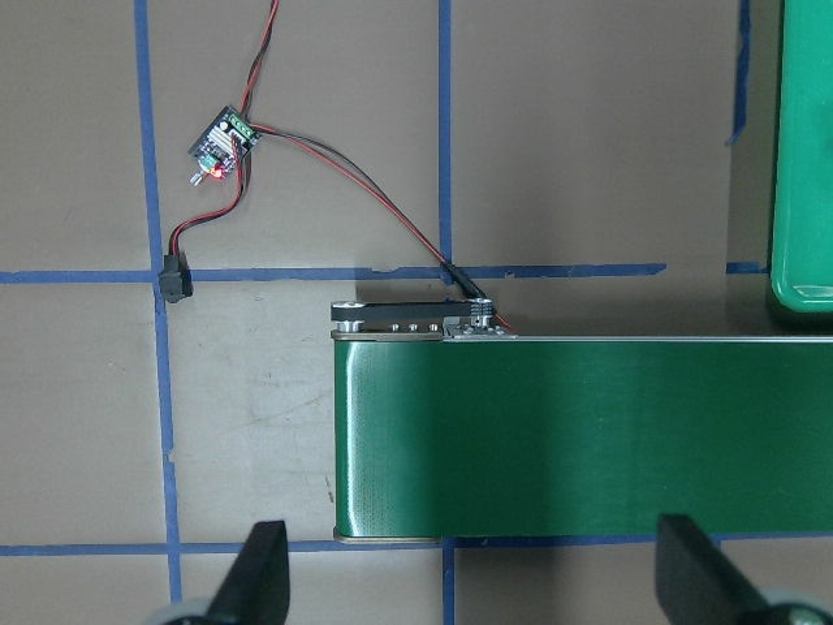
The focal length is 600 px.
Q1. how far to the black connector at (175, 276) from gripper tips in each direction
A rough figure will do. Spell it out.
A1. left by twenty-one centimetres, up by five centimetres, forward by thirty-three centimetres

